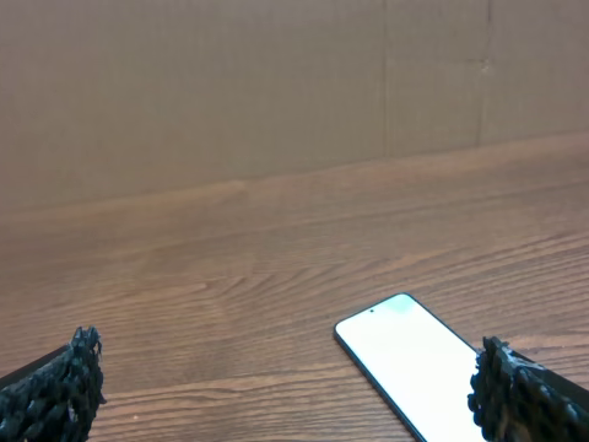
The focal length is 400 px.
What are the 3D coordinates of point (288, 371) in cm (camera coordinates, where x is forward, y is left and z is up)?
(29.9, 0.4, -11.3)

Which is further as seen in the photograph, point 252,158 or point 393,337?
point 252,158

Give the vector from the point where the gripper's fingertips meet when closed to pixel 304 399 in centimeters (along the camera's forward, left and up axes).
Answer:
(18.1, -0.9, -9.0)

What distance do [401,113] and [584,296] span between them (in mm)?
359

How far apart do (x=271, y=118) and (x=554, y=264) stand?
1.312 ft

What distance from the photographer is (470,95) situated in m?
0.588

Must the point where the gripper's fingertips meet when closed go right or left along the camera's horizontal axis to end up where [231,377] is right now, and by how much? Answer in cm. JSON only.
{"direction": "left", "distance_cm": 4.7}

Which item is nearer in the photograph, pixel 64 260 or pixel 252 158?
pixel 64 260

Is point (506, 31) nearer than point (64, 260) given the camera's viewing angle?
No

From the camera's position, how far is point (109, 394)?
0.301 m

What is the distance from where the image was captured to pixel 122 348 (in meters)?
0.341

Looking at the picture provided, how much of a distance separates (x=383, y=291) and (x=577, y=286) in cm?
16.1

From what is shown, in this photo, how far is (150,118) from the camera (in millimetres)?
576

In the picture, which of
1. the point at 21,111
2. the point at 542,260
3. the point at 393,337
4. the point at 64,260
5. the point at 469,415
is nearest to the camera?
the point at 469,415

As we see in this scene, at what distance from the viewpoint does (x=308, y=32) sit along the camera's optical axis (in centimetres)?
53.5

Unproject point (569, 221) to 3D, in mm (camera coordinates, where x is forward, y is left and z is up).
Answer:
(416, -289, -1)

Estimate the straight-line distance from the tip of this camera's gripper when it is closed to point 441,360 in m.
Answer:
0.222

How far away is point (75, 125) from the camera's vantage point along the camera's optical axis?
1.886ft

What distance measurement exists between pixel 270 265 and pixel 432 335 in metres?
0.180

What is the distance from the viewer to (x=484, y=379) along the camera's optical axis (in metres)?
0.096

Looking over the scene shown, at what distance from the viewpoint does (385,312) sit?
1.072 feet

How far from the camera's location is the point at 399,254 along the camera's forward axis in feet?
1.327

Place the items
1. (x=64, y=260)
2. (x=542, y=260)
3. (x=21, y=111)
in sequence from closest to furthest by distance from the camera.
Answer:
(x=542, y=260), (x=64, y=260), (x=21, y=111)

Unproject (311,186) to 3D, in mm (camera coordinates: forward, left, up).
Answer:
(569, -23, 50)

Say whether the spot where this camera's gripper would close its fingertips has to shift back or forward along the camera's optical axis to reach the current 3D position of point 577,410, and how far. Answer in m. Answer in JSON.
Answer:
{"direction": "back", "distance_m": 0.030}

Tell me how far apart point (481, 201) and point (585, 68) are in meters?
0.306

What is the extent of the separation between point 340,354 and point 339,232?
0.574ft
